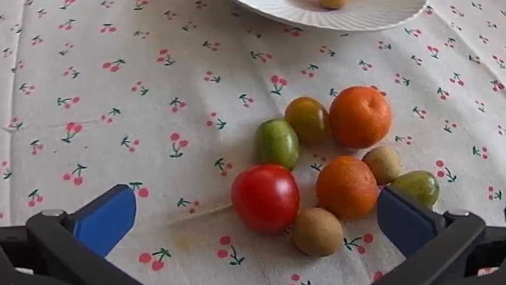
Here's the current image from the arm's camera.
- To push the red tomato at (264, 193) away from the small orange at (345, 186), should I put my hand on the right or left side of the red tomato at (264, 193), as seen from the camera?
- Right
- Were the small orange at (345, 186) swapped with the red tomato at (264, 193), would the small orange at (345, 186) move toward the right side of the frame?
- No
